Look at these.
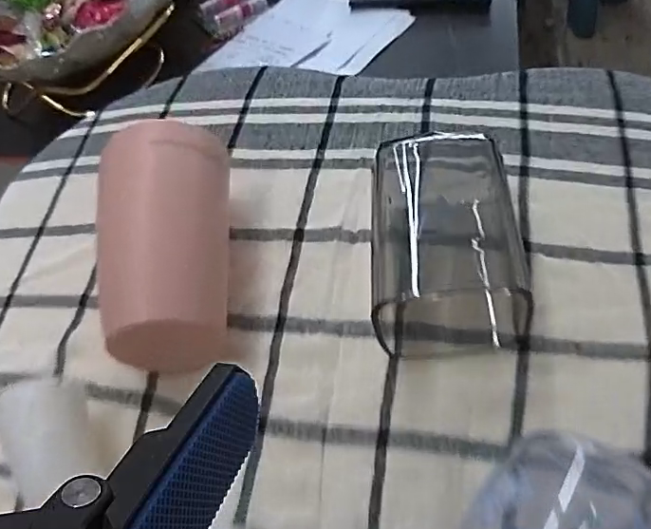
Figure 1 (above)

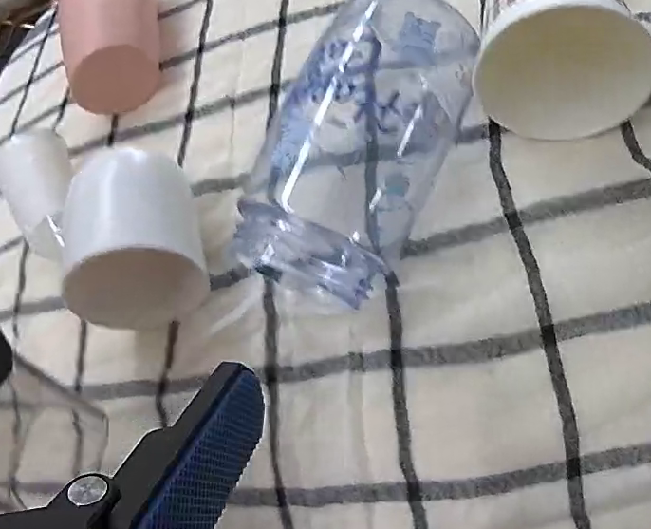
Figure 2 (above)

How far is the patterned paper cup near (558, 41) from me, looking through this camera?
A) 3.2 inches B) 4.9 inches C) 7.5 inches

C

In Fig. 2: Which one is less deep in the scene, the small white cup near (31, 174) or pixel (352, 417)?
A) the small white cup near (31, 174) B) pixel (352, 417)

B

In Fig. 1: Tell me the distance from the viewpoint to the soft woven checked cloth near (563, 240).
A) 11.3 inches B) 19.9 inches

A

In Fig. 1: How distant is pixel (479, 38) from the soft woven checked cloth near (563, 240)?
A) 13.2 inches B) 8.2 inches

A

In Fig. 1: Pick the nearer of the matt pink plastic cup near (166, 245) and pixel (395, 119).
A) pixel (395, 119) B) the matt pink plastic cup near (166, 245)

B

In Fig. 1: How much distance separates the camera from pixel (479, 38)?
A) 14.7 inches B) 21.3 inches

B

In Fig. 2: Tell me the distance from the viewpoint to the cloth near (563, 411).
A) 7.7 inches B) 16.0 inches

A

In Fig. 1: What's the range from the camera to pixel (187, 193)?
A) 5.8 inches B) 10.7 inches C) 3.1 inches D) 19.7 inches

B

